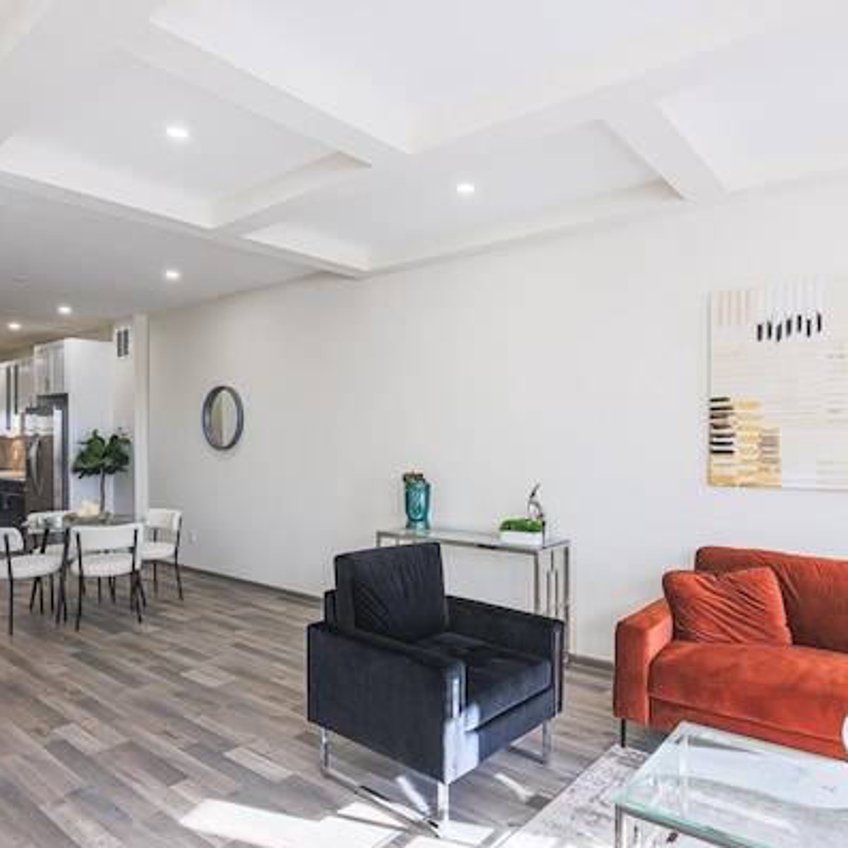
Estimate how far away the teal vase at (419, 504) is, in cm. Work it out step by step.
Opposite edges: (418, 480), (416, 529)
Actual size ≈ 35.2 cm
Apparent size = sqrt((418 - 416)^2 + (529 - 480)^2) = 49 px
Focal length ≈ 680 px
Depth = focal length * actual size / apparent size = 680 * 35.2 / 49 = 488.5 cm
